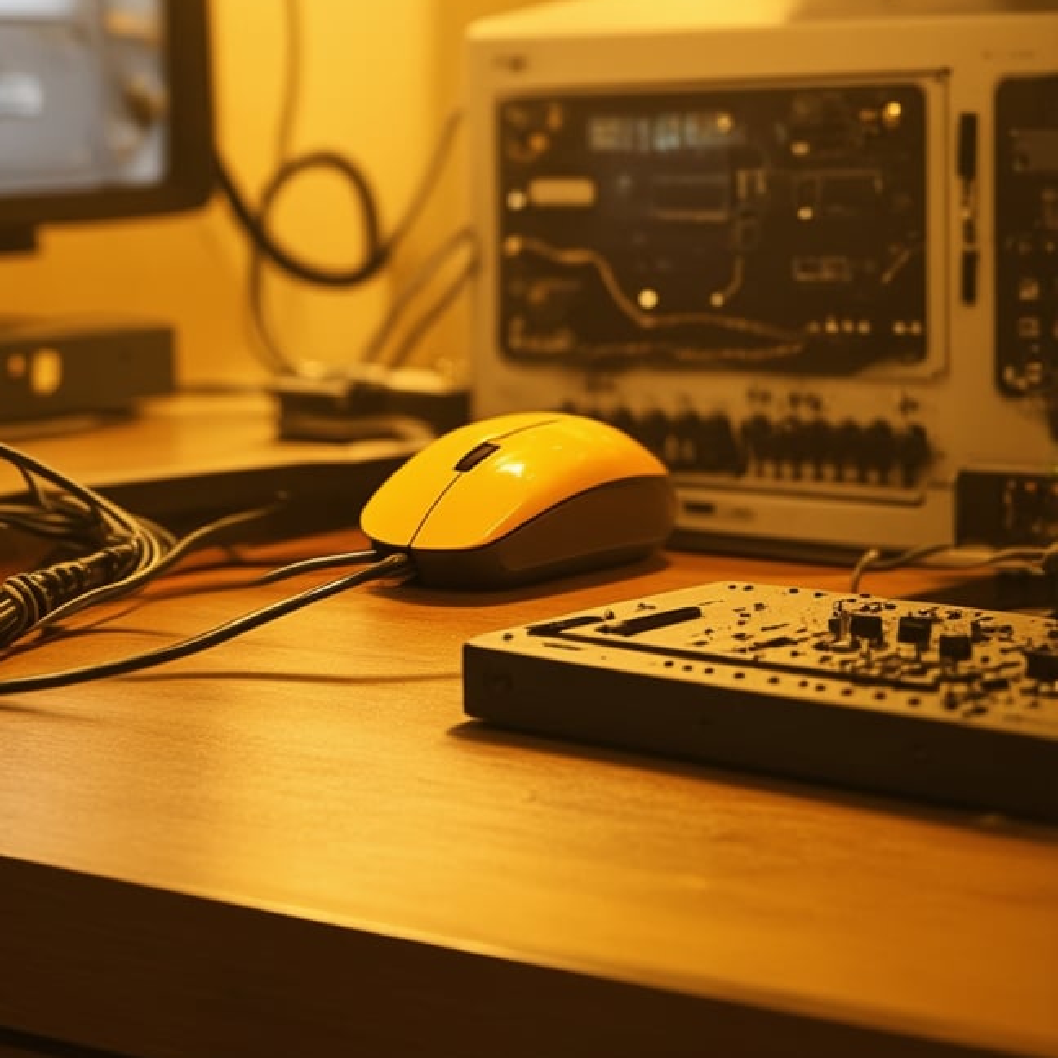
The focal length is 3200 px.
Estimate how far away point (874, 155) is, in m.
1.21
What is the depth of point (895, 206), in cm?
120.2
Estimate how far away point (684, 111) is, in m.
1.26
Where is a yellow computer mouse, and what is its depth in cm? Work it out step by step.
Position in the image: (523, 502)
Edges: (361, 516), (670, 487)
Span in pixels = √((670 - 361)² + (516 - 487)²) = 310 px
Actual span ≈ 11.0 cm
Depth = focal length · actual span / span in pixels = 3200 · 11.0 / 310 = 113.5 cm
